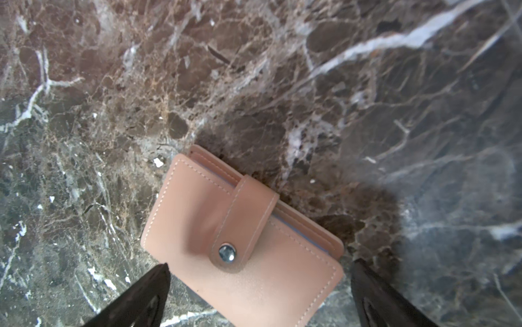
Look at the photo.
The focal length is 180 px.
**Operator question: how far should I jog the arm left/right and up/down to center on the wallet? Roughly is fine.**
1 cm to the left / 1 cm up

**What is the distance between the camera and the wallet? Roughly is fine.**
about 9 cm

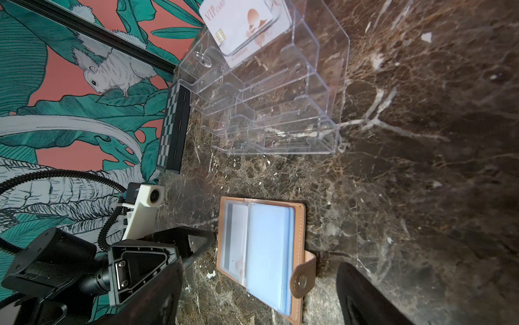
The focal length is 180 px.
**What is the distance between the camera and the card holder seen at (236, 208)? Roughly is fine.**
about 26 cm

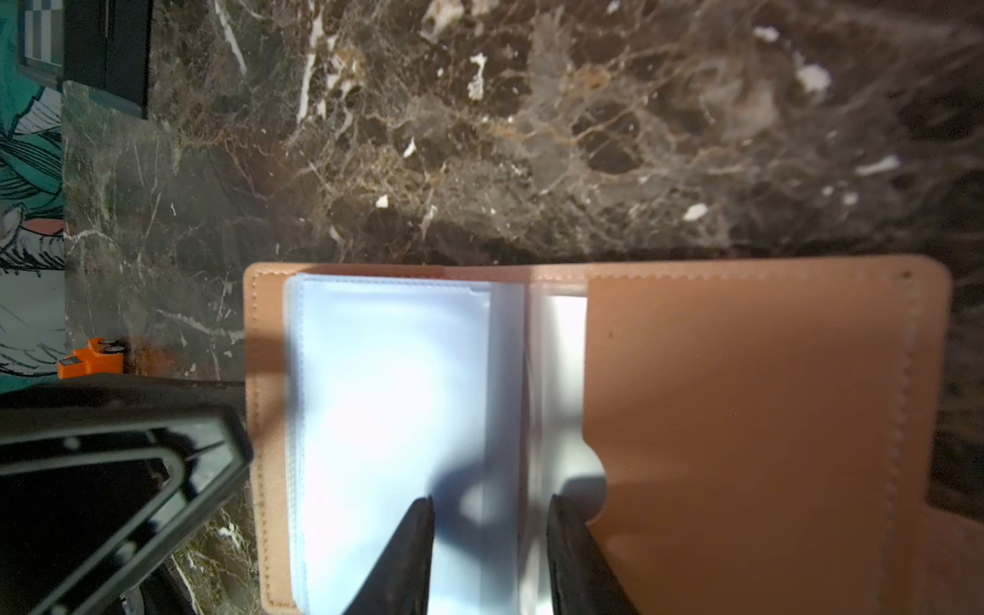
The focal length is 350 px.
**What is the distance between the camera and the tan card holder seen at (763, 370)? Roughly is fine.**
about 7 cm

